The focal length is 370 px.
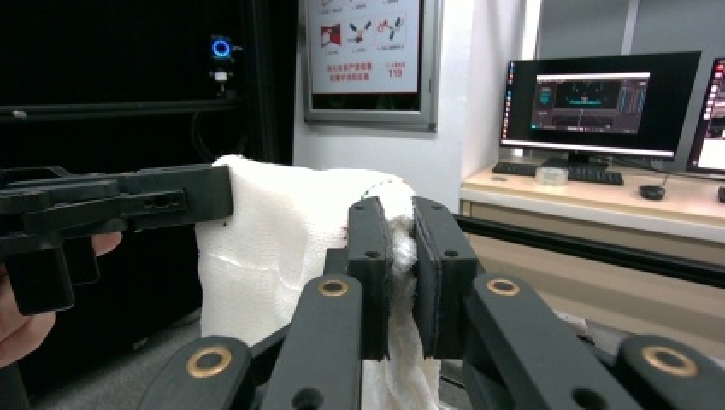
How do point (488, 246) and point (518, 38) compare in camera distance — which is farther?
point (518, 38)

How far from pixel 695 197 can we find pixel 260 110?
1446 mm

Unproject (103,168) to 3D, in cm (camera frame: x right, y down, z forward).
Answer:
(-81.6, -11.5, 116.5)

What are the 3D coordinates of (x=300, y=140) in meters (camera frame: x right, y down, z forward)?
(-0.285, -0.295, 1.720)

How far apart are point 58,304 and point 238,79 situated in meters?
1.403

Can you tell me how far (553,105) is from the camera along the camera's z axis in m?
1.467

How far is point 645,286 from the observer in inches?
43.60

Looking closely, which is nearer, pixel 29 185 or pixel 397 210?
pixel 397 210

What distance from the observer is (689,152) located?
1225mm

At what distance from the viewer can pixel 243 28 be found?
1.328m

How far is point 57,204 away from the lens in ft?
0.449

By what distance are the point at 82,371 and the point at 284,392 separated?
1.795 metres

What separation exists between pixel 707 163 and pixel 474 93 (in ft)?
2.557

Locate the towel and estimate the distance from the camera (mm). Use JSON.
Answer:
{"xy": [282, 248], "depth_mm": 163}

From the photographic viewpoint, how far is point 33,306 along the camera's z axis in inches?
5.71

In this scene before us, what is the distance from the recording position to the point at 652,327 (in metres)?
1.121

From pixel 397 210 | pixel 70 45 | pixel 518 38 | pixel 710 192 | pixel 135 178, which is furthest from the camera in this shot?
pixel 518 38

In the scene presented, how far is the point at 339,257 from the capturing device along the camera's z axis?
0.091 meters
